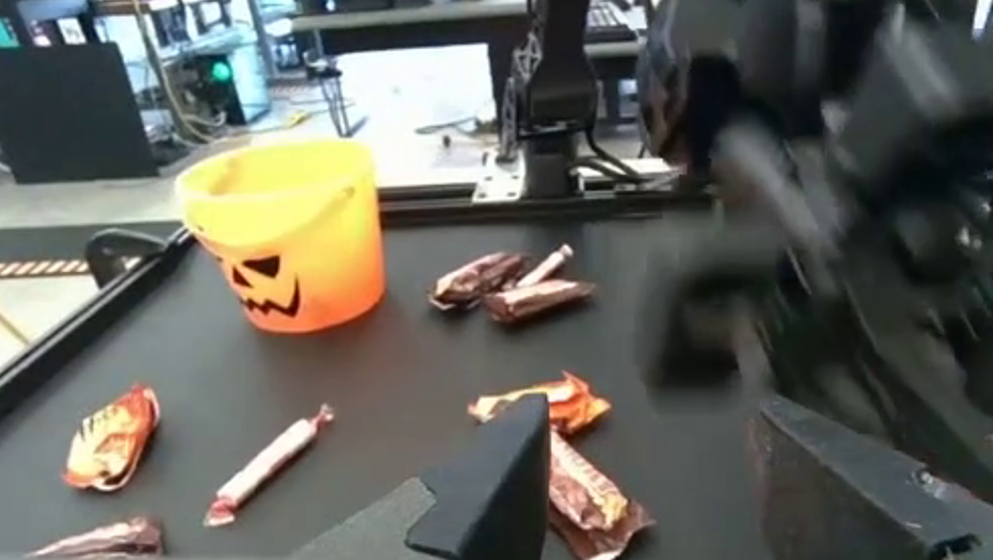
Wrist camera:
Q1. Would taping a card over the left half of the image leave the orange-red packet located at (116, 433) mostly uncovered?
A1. no

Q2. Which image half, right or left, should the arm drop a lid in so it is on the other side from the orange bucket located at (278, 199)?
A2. right

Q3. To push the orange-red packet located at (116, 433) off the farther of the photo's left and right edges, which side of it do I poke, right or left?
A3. left

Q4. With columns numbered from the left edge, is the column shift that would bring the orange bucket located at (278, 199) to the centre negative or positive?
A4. positive

